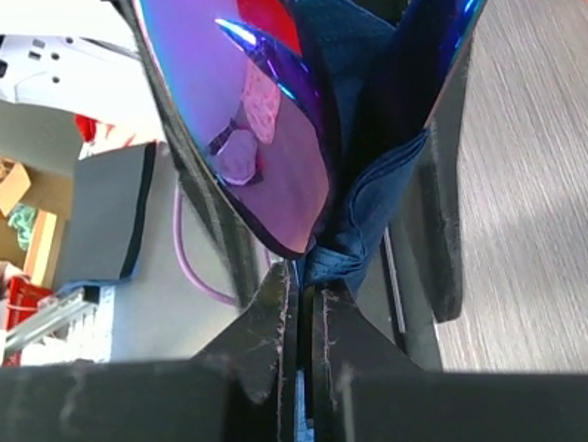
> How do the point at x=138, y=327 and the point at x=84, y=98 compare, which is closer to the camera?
point at x=84, y=98
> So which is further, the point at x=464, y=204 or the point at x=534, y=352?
point at x=464, y=204
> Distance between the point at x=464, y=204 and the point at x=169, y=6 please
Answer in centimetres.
44.6
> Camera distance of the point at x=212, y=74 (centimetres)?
9.7
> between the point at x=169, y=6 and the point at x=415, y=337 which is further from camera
point at x=415, y=337
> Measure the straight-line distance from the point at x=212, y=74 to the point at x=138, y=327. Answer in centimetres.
74.8
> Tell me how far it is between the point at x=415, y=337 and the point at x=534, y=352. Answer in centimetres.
10.5
